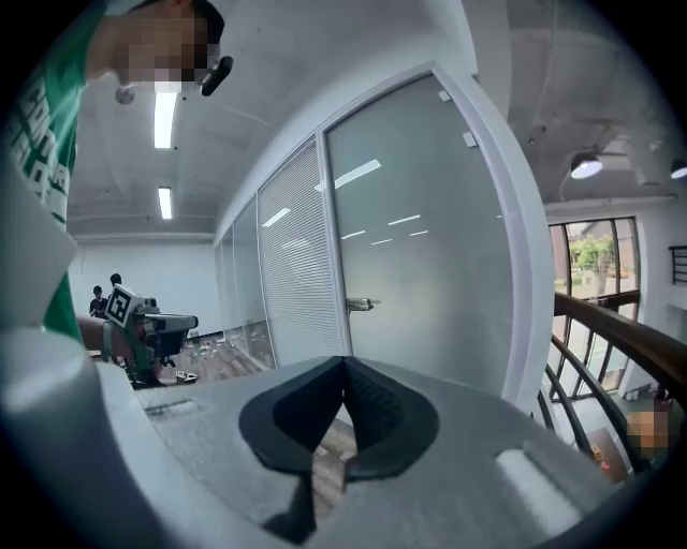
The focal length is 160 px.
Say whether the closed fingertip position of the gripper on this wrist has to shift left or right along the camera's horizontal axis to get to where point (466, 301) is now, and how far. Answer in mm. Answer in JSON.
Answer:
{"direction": "right", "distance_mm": 504}

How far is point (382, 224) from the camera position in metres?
0.795

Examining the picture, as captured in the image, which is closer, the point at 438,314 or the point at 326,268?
the point at 438,314

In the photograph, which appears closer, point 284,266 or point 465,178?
point 465,178

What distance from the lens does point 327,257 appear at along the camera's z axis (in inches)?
39.33

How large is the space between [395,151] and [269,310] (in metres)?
1.682

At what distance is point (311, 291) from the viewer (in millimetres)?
1120

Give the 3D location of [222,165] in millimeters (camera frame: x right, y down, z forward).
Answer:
(-2222, -1963, 2173)

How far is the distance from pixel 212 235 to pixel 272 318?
3556mm

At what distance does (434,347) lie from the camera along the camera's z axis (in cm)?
67.0

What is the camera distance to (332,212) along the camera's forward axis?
959mm

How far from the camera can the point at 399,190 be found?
717 mm

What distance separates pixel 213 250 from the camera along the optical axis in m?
3.536

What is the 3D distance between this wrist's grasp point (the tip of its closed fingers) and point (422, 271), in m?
0.685

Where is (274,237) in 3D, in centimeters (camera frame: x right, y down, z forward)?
(-65.8, -33.8, 139.4)

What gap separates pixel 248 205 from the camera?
70.10 inches

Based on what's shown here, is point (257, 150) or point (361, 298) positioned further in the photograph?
point (257, 150)

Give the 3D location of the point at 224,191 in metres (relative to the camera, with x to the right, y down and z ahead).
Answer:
(-2.510, -1.722, 2.681)

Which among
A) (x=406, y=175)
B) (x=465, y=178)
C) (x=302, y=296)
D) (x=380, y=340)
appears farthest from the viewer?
(x=302, y=296)

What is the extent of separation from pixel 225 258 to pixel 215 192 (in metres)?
1.715

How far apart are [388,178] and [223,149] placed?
113.68 inches

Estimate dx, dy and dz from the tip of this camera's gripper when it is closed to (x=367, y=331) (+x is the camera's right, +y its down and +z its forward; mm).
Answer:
(130, 277, 789)

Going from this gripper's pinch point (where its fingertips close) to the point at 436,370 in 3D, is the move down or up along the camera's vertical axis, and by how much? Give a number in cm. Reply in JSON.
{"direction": "down", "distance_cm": 41.5}

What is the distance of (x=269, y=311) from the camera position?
1.563m

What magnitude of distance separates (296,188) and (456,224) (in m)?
1.127

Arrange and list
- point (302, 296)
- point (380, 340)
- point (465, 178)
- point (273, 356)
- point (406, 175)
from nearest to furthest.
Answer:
point (465, 178)
point (406, 175)
point (380, 340)
point (302, 296)
point (273, 356)

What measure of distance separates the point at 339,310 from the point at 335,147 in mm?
1082
